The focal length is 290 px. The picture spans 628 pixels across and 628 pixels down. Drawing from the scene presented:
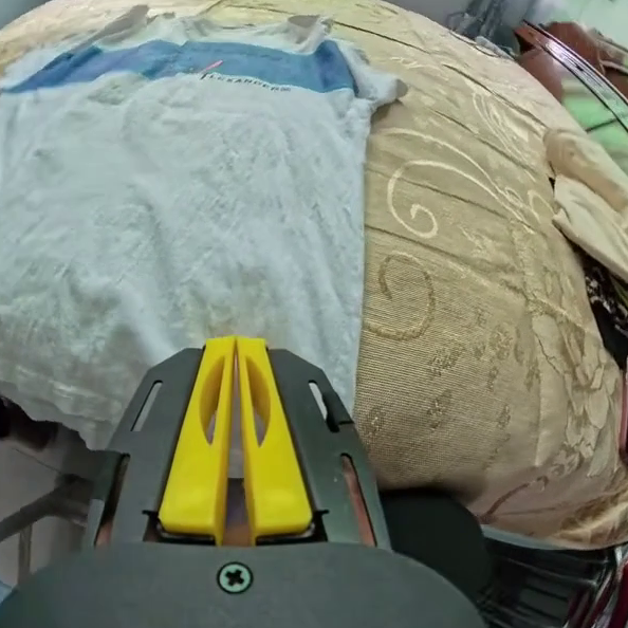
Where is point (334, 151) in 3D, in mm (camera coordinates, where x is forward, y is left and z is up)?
(297, -29, 172)

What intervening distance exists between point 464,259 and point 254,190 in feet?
0.704

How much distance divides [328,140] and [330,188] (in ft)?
0.271

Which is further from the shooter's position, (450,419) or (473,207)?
(473,207)

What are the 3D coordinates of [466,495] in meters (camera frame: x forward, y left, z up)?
(0.225, -0.150, -0.155)

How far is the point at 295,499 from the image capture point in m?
0.060

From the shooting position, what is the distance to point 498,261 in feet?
1.011

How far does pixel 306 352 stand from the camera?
20.0cm

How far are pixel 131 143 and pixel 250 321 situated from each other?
236 mm

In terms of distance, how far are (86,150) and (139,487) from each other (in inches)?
13.31

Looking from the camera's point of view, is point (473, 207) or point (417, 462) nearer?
point (417, 462)

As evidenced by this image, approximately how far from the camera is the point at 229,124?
0.283m

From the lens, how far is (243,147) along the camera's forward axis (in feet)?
0.888

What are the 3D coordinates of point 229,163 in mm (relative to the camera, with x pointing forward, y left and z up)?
(257, 72, 145)

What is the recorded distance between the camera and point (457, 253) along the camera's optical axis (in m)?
0.291

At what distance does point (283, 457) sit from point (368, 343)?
158 millimetres

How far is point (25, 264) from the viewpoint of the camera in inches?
6.40

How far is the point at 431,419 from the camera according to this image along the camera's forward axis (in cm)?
21.3

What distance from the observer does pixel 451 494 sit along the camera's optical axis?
22.2cm

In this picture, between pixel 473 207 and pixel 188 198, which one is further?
pixel 473 207

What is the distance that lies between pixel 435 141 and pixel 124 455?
485mm
